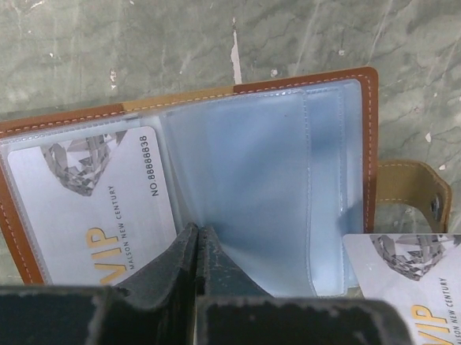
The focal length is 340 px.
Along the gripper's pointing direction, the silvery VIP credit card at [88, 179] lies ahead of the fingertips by 0.007 metres.
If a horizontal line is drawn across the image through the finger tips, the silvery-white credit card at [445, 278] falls below it.
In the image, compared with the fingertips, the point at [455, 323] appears lower.
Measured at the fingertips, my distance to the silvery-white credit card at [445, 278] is 0.095 metres.
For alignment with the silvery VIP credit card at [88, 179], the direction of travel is left.
